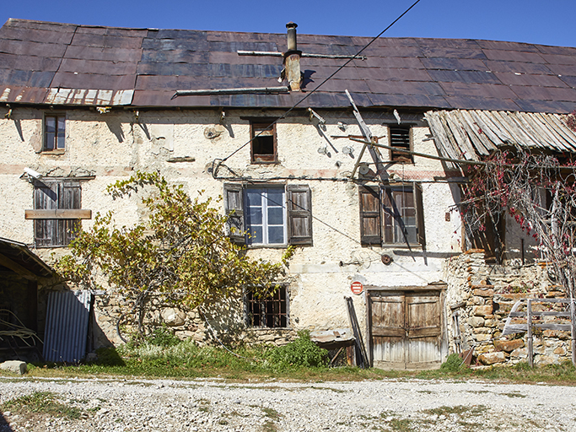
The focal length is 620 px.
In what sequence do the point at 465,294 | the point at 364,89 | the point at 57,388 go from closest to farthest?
1. the point at 57,388
2. the point at 465,294
3. the point at 364,89

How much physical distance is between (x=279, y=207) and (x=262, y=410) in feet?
22.8

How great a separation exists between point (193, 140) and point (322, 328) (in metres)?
4.92

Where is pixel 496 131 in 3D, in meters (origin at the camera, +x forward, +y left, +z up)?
(12.98, -4.43, 1.80)

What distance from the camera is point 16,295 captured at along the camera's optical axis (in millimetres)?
12872

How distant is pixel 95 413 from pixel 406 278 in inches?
326

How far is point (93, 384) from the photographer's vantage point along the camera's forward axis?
27.8ft

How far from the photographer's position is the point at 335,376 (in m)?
10.9

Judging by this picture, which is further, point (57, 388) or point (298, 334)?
point (298, 334)

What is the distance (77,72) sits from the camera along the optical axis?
566 inches

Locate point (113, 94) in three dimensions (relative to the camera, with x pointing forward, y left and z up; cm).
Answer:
(1370, 380, 266)

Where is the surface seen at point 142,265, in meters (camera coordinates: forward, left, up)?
(12.74, 2.96, -1.00)

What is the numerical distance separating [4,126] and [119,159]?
8.05 ft

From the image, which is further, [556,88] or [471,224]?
[556,88]

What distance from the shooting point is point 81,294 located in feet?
41.7

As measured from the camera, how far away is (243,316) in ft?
42.6

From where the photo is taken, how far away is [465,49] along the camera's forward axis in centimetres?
1721

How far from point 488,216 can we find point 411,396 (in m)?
6.29

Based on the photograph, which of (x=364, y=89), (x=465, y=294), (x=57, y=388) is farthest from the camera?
(x=364, y=89)

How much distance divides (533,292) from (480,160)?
9.24 ft

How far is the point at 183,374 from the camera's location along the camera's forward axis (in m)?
10.8

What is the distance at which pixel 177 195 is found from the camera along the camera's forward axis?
519 inches

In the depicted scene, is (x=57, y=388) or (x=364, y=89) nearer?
(x=57, y=388)
